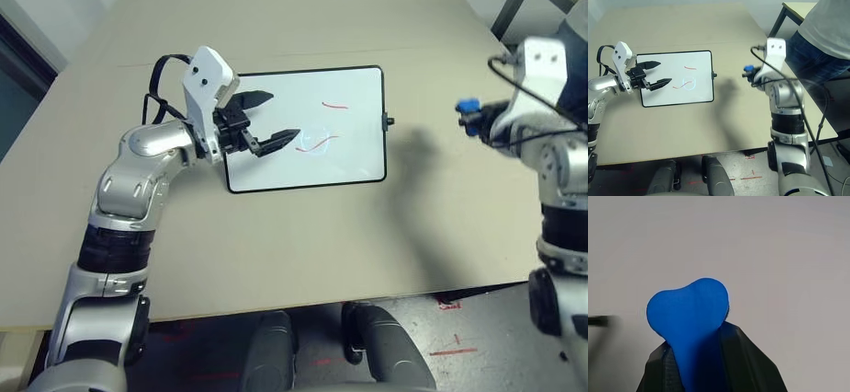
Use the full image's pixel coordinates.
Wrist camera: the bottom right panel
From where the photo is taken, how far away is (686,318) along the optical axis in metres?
0.128

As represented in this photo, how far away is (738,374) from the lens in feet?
0.313

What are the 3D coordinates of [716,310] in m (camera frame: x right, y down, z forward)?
(-0.001, 0.007, 0.131)

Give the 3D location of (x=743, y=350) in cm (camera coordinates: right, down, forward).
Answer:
(0.9, 2.1, 10.7)

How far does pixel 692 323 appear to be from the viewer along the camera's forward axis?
0.128 meters

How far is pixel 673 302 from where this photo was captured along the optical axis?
0.127 m

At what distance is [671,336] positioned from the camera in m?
0.123

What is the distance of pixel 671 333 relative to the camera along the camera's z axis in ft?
0.406

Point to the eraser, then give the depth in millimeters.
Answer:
(692,336), 126 millimeters

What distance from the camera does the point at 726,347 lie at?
0.110 meters

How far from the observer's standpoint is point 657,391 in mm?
98
